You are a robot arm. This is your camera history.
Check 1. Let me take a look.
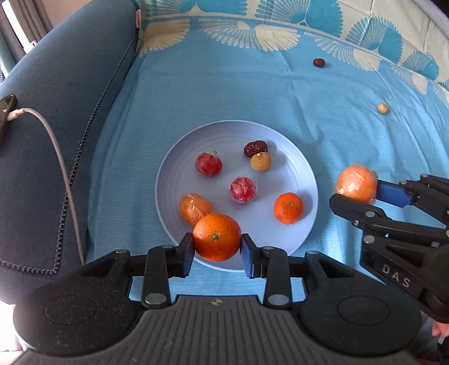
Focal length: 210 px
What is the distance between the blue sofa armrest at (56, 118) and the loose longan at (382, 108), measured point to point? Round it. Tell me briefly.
They're about 23 inches apart.
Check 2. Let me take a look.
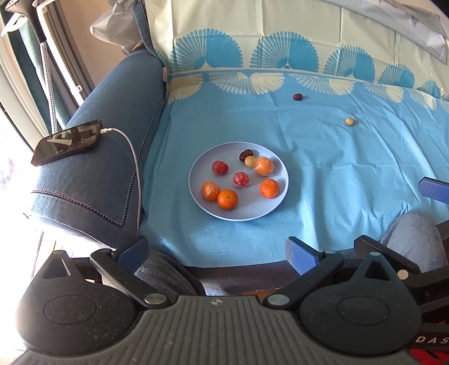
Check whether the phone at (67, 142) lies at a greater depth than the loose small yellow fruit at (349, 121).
no
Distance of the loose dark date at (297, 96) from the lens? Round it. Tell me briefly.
Estimated at 23 inches.
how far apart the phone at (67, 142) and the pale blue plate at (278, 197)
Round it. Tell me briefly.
The distance is about 16 inches.
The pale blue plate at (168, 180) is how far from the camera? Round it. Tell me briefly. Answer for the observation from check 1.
That's 10 inches.
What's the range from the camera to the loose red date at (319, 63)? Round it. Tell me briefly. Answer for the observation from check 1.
15 inches from the camera.
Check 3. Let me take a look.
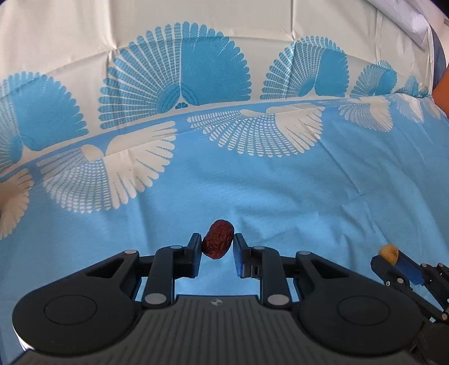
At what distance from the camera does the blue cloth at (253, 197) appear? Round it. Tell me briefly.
It's 11 inches away.
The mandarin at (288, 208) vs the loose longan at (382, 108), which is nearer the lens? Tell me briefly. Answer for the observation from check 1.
The mandarin.
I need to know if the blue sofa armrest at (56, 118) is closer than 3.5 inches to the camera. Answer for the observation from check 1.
no
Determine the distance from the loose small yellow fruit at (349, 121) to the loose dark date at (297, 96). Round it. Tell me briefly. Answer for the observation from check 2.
That's roughly 7 inches.
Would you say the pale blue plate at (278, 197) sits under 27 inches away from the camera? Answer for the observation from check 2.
yes
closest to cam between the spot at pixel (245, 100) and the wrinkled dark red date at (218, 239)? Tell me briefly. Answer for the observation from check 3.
The wrinkled dark red date at (218, 239) is nearer.
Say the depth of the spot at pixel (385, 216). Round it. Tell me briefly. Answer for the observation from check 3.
About 10 inches from the camera.
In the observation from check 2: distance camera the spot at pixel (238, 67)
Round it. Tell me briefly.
I'd estimate 26 inches.
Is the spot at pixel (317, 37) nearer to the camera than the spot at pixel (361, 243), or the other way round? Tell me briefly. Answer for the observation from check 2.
The spot at pixel (361, 243).
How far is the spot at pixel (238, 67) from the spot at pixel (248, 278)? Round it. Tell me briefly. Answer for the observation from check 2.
I'd say 27 inches.
